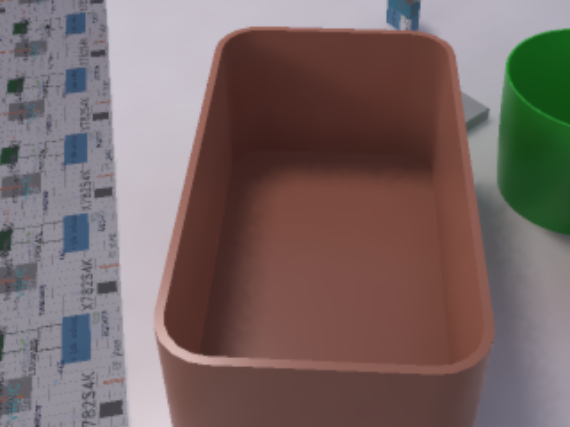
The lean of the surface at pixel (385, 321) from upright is 90 deg.
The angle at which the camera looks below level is 45 deg.
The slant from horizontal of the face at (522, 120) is 87 deg.
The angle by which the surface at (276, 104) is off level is 90 deg.
